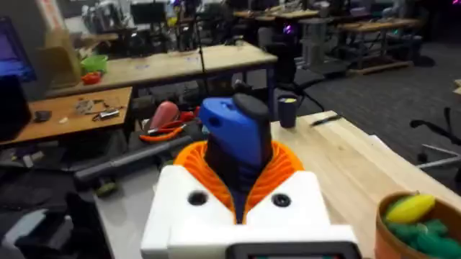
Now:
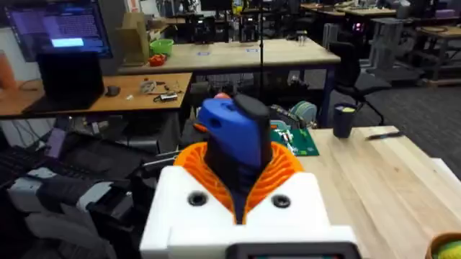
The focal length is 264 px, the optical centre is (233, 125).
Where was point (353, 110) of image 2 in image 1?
[294, 100]
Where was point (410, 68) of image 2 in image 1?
[339, 61]
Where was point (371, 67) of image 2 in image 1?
[305, 63]
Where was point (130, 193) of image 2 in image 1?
[68, 217]
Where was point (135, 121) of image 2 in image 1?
[75, 145]
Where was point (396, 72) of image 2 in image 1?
[327, 66]
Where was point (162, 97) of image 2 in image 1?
[102, 115]
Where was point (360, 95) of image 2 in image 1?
[300, 89]
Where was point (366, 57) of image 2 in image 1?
[300, 56]
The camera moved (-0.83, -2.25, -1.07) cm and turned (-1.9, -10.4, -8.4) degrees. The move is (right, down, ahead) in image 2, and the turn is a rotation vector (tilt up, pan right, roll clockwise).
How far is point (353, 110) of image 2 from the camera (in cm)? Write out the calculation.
Match in image 1: (294, 100)
Lens distortion: small
Without the rotation = (294, 100) rotated by (1.9, 10.4, 8.4) degrees = (351, 103)
Disparity in y = 103 - 110 = -7 px, too small to triangulate
Estimated depth ≈ 85.5 cm
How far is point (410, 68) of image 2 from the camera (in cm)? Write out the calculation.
Match in image 1: (339, 61)
Lens distortion: small
Without the rotation = (339, 61) rotated by (1.9, 10.4, 8.4) degrees = (411, 66)
Disparity in y = 66 - 68 = -2 px, too small to triangulate
Estimated depth ≈ 392.7 cm
